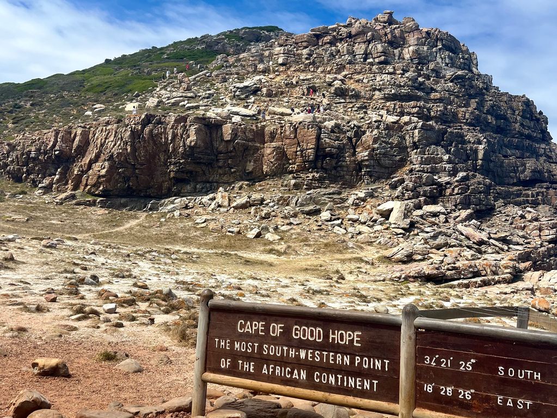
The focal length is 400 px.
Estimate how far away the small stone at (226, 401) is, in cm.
560.5
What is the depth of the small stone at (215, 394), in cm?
609.4
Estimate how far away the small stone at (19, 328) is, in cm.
835.9
